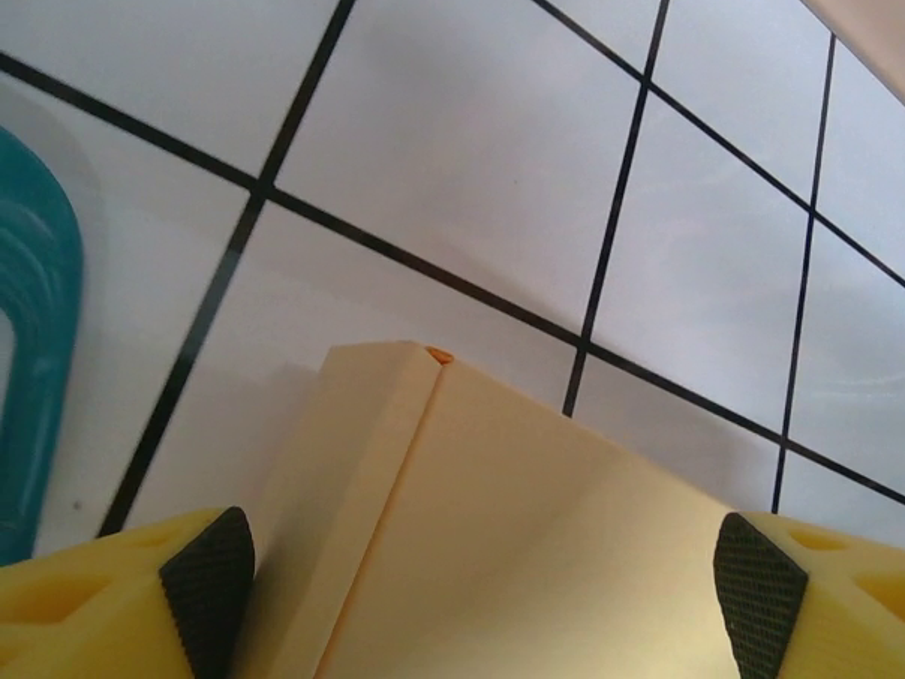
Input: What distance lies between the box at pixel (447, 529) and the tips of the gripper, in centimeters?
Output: 0.6
